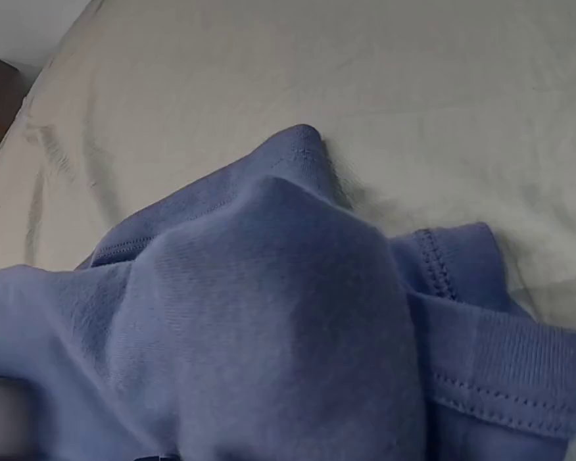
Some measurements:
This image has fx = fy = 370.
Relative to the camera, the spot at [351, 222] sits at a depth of 93mm.
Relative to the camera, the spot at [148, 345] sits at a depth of 97mm.
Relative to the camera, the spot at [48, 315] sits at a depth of 112mm.
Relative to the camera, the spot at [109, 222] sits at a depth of 196mm.
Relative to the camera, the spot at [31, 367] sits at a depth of 111mm.
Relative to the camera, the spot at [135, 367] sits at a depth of 97mm.
